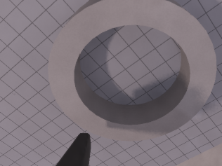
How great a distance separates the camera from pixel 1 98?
186 mm

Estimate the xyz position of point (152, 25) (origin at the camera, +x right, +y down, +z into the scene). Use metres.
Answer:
(0.024, -0.033, 0.124)

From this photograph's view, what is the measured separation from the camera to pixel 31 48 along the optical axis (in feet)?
0.53

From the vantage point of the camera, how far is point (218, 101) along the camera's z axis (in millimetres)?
179

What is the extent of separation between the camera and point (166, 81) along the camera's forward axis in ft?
0.56

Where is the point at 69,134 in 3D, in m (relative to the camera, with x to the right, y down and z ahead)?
(-0.038, 0.047, 0.205)

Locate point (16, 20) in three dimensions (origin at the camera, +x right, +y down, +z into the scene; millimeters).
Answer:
(-64, -43, 151)

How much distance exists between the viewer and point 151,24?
0.12 metres

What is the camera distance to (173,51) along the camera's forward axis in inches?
6.20

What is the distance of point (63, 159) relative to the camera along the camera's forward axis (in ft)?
0.40

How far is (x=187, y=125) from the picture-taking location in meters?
0.19

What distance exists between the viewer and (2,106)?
0.19 m
